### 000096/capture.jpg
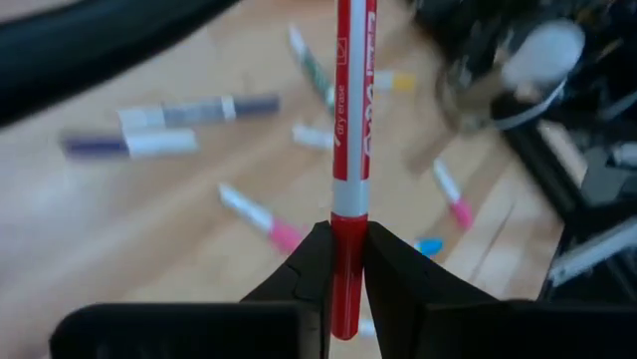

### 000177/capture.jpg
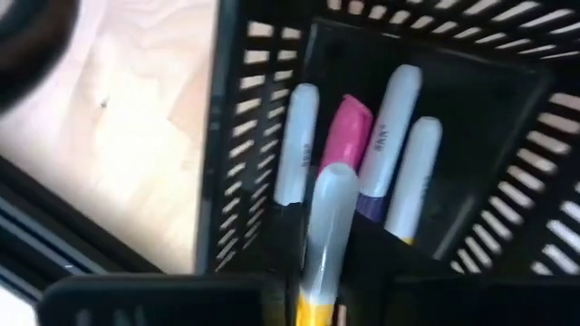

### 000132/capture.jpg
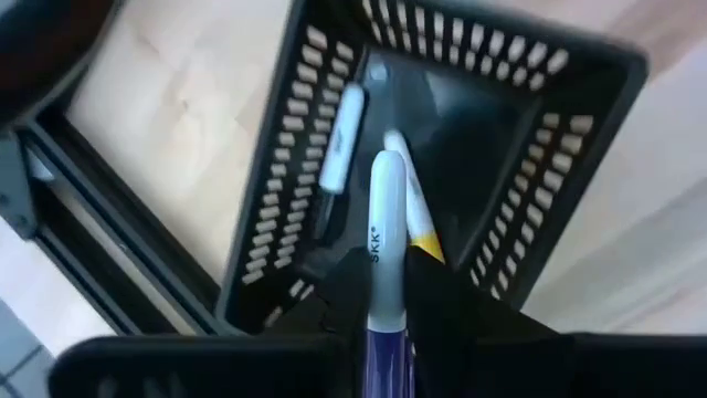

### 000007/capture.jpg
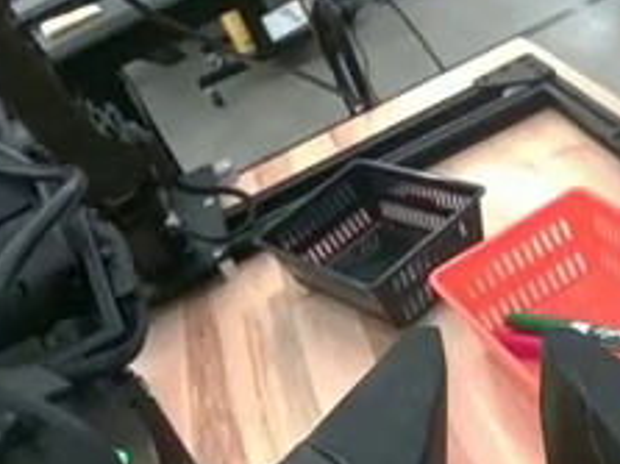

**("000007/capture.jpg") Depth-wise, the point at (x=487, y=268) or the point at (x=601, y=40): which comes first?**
point at (x=487, y=268)

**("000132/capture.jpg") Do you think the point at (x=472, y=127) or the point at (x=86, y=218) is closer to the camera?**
point at (x=472, y=127)

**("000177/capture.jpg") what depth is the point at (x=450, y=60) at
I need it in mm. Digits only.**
106

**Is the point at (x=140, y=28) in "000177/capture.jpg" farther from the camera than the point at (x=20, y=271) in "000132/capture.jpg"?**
no

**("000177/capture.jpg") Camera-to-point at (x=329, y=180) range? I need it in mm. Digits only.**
76

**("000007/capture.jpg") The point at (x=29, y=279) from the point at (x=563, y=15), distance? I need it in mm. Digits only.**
3109

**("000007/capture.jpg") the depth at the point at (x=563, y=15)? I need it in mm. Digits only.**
3154

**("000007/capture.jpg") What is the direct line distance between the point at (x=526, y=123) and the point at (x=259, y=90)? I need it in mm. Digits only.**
2867

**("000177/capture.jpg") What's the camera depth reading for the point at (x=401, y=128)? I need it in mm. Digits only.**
108

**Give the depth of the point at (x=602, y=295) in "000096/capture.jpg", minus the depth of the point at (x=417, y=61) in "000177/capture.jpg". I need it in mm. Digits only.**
411

